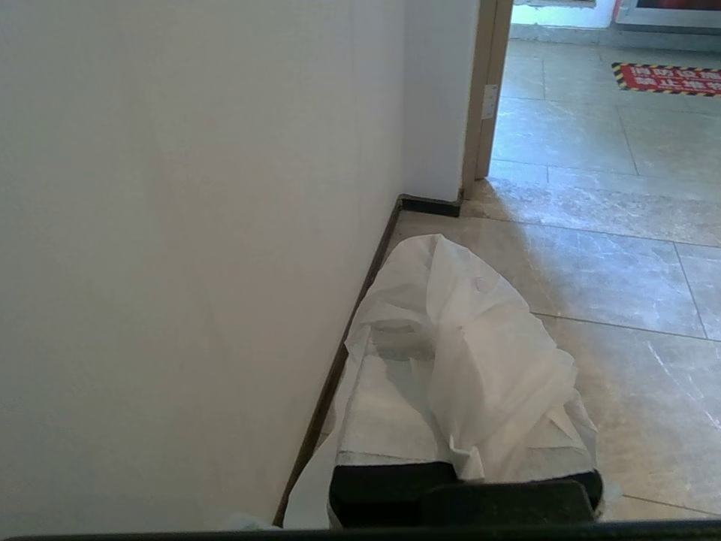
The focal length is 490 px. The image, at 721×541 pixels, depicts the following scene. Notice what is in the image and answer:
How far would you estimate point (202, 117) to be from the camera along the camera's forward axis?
1.416 ft

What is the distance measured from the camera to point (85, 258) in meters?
0.329

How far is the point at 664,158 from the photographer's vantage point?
166.4 centimetres

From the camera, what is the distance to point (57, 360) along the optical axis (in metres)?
0.317

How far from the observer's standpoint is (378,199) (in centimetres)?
118.5

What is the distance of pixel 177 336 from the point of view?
0.441 metres

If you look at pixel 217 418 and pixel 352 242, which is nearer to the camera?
pixel 217 418

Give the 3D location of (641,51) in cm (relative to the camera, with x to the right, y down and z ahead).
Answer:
(152.0, -118.4, 257.8)

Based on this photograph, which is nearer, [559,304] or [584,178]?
[559,304]

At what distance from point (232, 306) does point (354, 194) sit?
46.7cm

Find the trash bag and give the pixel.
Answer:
(474, 361)

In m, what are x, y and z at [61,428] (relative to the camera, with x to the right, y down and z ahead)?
(-0.195, 0.103, 0.327)

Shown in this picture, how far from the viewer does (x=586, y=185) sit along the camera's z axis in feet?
5.070

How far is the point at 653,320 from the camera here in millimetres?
1083

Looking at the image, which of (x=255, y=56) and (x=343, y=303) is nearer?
(x=255, y=56)

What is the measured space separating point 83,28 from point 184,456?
370mm

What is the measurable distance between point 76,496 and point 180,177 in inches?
9.80

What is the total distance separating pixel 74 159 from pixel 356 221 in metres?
0.713
